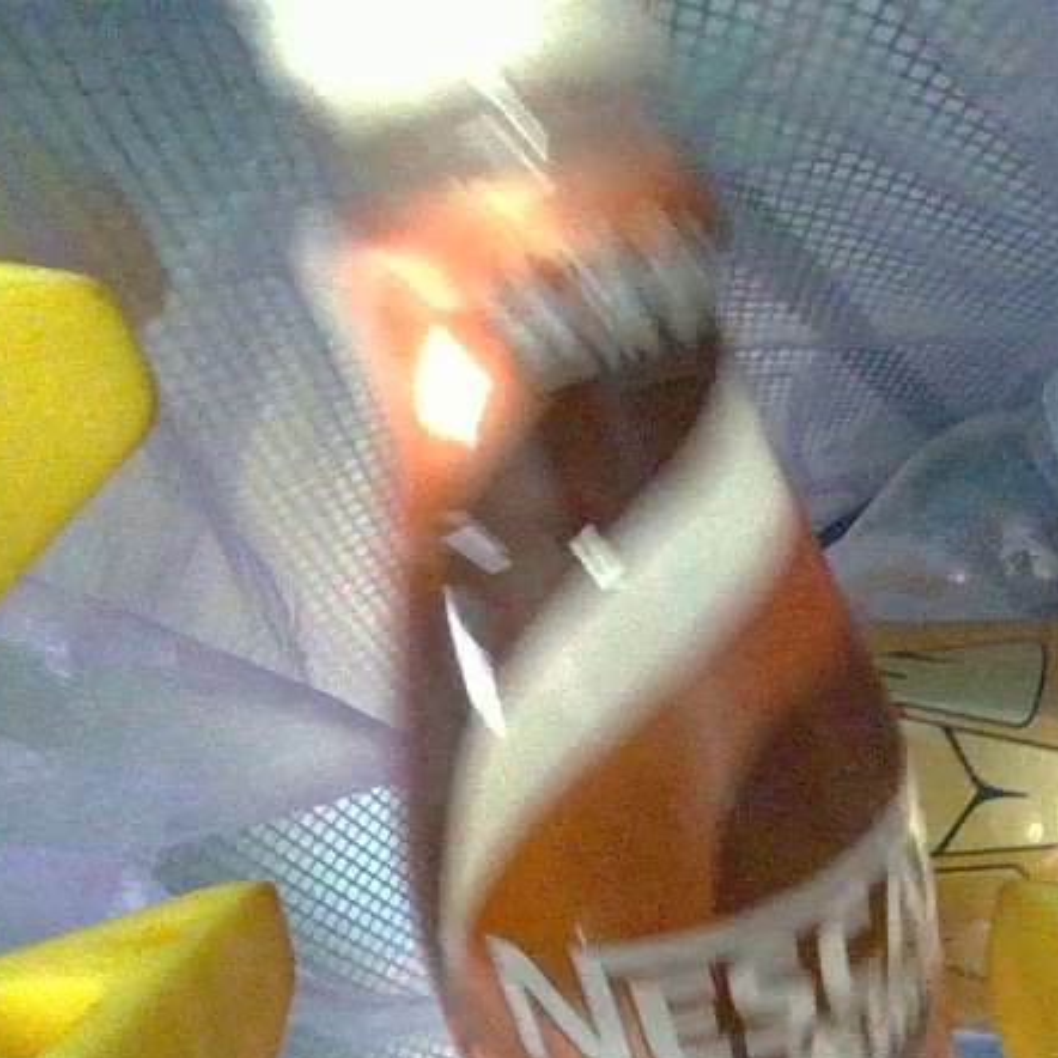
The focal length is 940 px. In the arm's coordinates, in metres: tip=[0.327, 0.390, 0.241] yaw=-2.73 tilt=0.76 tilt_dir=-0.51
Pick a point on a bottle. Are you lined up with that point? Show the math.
Bottle: pixel (671, 860)
Going straight down, the gripper lands at: (637, 932)
Offset right in the image ~ 0.011 m
Offset up in the image ~ 0.010 m
Image right, in the arm's axes = (cos(yaw), sin(yaw)) = (cos(-2.73), sin(-2.73)) = (-0.916, -0.400)
Image up, in the arm's axes = (-sin(yaw), cos(yaw)) = (0.400, -0.916)
Move = offset right * image right + offset up * image up = 0.011 * (-0.916, -0.400) + 0.010 * (0.400, -0.916) = (-0.006, -0.014) m
New position = tip + move = (0.327, 0.390) + (-0.006, -0.014) = (0.321, 0.376) m
Distance to move = sqrt((-0.006)**2 + (-0.014)**2) = 0.015 m
Lined up (within 0.02 m)? 0.015 < 0.02, so yes
